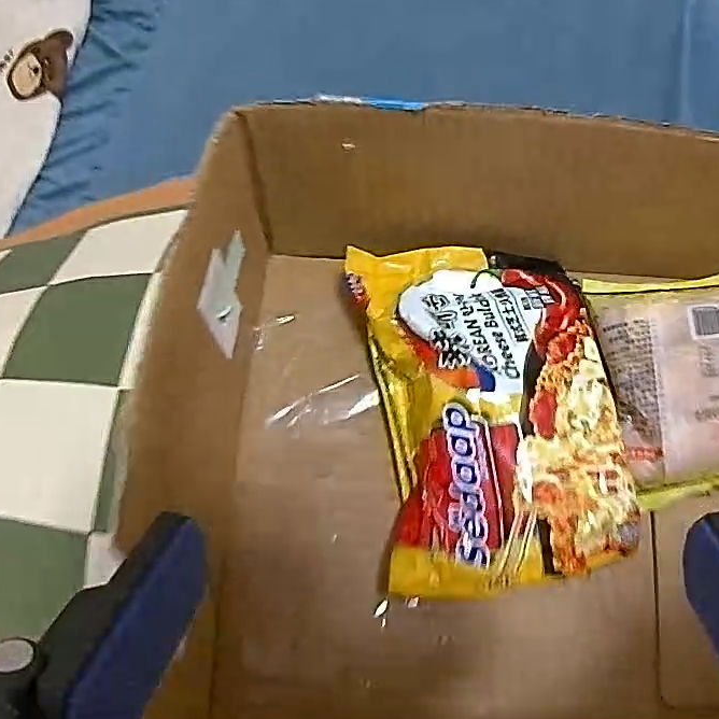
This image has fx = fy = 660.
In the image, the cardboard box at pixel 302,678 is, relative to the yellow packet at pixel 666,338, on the left.
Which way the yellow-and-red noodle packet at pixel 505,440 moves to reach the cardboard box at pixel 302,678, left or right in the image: left.
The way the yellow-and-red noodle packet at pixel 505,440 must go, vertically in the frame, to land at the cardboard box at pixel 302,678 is down.
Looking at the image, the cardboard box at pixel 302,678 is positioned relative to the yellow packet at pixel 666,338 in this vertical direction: down.
